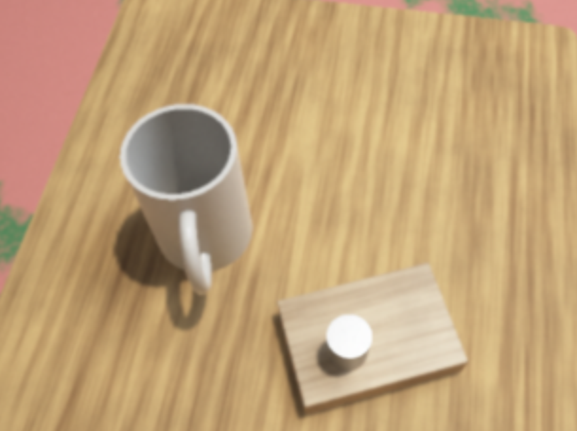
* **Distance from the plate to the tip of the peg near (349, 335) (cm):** 2.8 centimeters
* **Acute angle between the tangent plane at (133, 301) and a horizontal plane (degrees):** 0°
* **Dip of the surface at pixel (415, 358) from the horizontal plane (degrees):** 0°
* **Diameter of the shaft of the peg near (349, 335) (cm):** 2.6 centimeters
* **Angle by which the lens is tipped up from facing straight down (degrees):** 30°
